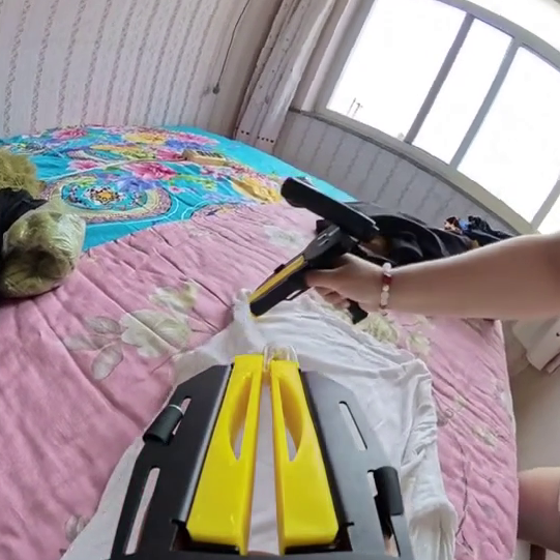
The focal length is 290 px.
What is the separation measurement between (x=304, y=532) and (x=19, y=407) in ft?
1.026

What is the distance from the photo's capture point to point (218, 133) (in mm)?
2152

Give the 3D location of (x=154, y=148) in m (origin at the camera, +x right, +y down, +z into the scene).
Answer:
(-0.497, -0.563, 1.100)

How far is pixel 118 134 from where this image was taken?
4.004ft

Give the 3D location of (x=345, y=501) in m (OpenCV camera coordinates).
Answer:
(0.017, 0.053, 0.056)

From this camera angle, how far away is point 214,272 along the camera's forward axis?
50.6cm

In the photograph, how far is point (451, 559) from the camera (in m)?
0.188

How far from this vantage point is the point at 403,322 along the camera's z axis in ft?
2.014

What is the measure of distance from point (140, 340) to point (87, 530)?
225 millimetres

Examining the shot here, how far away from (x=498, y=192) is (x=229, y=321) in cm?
218.5

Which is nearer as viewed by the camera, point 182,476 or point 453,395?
point 182,476

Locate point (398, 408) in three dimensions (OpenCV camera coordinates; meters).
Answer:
(0.182, 0.185, 0.388)

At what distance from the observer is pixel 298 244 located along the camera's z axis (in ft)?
2.375

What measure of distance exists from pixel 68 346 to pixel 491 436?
2.297 ft

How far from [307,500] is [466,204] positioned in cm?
211.9

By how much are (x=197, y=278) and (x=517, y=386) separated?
2.320 metres

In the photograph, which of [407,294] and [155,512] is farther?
[407,294]

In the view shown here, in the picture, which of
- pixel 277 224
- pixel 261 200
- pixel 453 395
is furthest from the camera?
pixel 261 200

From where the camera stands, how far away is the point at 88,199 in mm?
596

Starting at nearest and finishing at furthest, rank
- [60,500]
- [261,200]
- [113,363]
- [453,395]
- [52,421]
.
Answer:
[60,500], [52,421], [113,363], [453,395], [261,200]

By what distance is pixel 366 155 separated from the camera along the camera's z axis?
1941 mm

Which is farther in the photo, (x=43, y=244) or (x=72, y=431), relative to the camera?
(x=43, y=244)

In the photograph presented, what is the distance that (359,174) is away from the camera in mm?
1994
